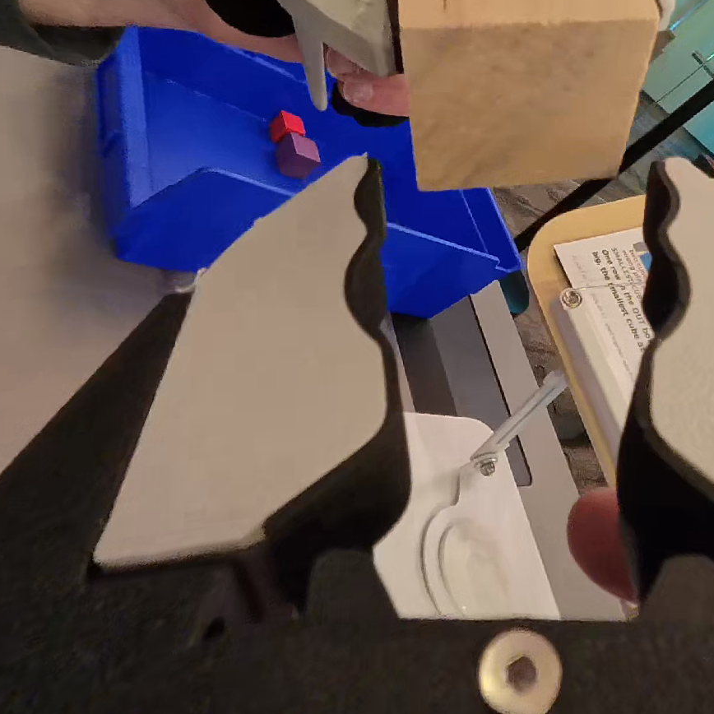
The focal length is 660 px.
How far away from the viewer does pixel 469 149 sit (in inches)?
4.37

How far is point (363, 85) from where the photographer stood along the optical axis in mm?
201

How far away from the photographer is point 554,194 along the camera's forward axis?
3102mm

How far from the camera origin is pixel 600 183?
1.85 metres

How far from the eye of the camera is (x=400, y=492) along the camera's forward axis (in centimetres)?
8.3

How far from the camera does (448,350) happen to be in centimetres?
59.2

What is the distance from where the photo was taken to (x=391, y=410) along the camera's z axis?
78 mm

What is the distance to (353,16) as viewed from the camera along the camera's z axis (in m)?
0.10

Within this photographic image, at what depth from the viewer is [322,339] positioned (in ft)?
0.29
